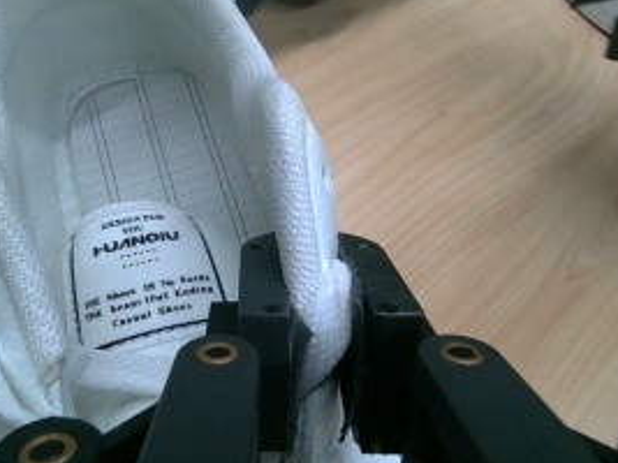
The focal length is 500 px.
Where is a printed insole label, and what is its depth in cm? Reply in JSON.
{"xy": [142, 278], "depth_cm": 11.9}
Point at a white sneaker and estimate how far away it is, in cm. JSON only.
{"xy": [133, 156], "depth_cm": 16.0}
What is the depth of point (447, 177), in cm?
30.5
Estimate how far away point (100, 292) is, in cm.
11.7
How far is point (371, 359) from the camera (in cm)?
8.1
